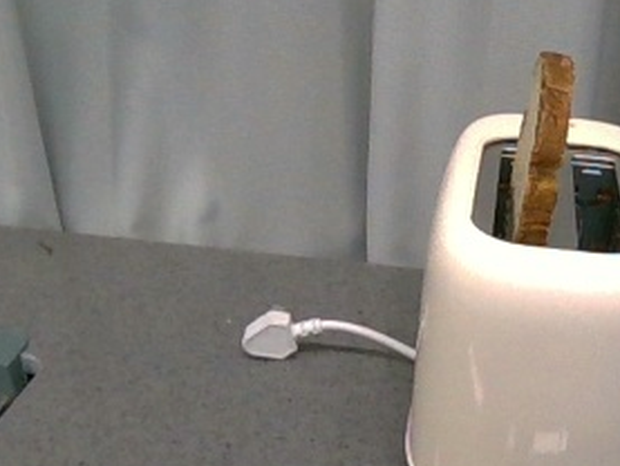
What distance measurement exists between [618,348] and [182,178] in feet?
1.496

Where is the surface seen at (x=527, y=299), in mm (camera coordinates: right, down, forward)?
(100, 30, 404)

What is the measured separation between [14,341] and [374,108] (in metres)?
0.309

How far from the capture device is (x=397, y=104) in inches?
27.04

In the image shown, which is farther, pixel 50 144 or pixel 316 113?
pixel 50 144

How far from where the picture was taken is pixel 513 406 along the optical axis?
0.427 meters

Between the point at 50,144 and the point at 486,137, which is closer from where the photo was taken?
the point at 486,137

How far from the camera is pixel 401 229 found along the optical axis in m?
0.735

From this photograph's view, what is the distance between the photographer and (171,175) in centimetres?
77.6

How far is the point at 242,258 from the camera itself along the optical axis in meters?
0.768

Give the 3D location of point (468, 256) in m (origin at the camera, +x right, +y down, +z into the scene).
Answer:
(0.074, 0.011, 0.415)

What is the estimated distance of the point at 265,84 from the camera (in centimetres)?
71.4

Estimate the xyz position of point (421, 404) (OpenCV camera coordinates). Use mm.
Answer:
(59, 90, 463)

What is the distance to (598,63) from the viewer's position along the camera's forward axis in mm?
640

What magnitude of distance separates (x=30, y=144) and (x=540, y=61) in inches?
18.97

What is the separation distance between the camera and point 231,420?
1.851ft

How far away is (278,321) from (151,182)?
21.8 cm

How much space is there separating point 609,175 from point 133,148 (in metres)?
0.409

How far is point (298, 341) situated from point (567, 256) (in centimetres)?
27.8

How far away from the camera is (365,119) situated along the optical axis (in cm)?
71.2

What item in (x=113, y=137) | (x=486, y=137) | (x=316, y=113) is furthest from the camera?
(x=113, y=137)

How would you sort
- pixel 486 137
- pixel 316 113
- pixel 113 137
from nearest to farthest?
pixel 486 137, pixel 316 113, pixel 113 137
